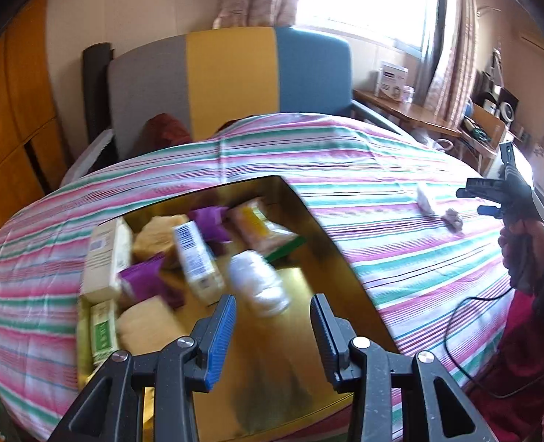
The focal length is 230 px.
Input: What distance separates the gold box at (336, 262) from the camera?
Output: 22.0 cm
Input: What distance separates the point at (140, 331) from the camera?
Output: 16.2 cm
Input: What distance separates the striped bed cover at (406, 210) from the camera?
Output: 36.6 cm
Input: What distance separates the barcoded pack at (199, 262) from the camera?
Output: 19.3 cm
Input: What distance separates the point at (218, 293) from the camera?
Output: 21.0 cm
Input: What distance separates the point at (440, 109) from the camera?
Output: 116.9 cm
